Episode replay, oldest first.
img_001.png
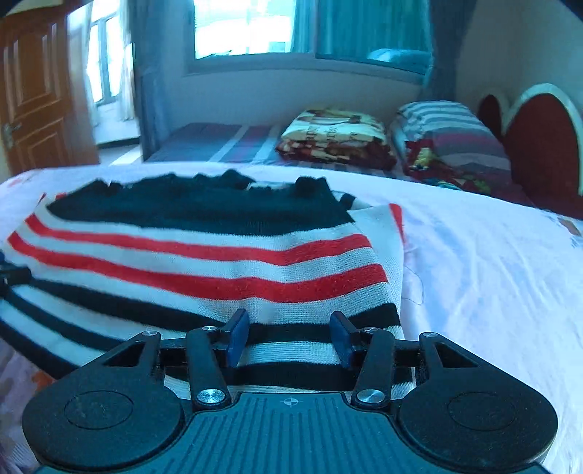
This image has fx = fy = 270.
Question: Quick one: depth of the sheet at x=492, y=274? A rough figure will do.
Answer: Roughly 21 centimetres from the viewpoint.

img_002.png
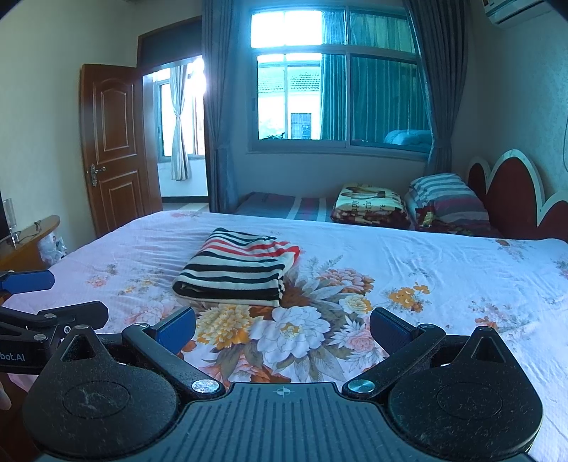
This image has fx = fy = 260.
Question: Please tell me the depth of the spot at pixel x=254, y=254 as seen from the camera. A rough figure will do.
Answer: It's roughly 57 centimetres from the lens.

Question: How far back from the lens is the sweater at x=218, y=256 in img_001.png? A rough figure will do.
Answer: Maybe 20 centimetres.

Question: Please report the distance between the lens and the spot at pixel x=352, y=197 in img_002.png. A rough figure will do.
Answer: Maybe 175 centimetres.

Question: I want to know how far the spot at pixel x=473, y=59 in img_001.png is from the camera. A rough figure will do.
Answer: Maybe 109 centimetres.

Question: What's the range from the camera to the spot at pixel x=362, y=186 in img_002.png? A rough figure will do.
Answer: Maybe 200 centimetres.

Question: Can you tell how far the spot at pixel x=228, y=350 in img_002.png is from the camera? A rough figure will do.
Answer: Approximately 36 centimetres.

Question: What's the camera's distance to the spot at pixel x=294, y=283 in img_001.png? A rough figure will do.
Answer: 19 centimetres from the camera.

